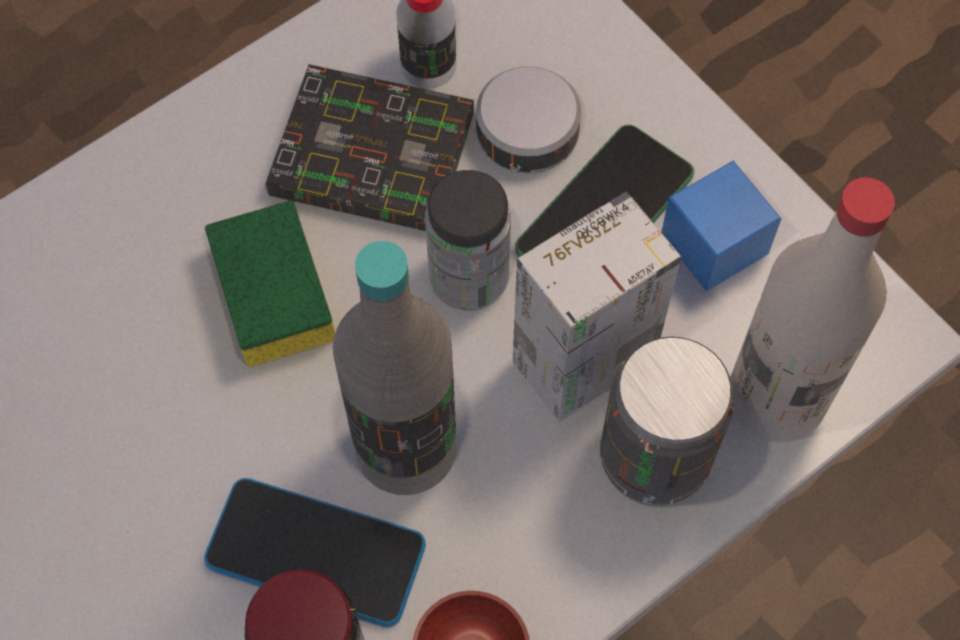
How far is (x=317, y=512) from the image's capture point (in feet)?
3.633

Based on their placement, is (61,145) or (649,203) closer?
(649,203)

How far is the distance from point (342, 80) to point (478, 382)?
0.283 m

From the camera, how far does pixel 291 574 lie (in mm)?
972

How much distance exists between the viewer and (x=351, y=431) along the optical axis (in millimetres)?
1061

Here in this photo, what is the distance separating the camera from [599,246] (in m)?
1.013

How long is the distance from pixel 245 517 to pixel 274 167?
0.287 m

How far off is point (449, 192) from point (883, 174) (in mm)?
1025

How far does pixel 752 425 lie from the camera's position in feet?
3.705

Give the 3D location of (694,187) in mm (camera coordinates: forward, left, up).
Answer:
(1160, -164, 101)

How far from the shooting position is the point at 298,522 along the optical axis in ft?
3.623

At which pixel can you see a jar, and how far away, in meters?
[665, 420], 1.008 meters

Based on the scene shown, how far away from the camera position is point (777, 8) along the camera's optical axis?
2.070 metres

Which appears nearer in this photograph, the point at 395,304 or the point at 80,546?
the point at 395,304

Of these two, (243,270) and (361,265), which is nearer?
(361,265)

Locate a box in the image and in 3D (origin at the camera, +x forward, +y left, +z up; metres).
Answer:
[590,302], at (0.996, -0.072, 0.011)

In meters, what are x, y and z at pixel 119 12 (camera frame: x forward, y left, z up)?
(2.070, 0.491, 0.418)

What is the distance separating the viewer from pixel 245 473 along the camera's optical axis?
112.9cm

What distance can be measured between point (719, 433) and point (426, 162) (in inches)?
13.61
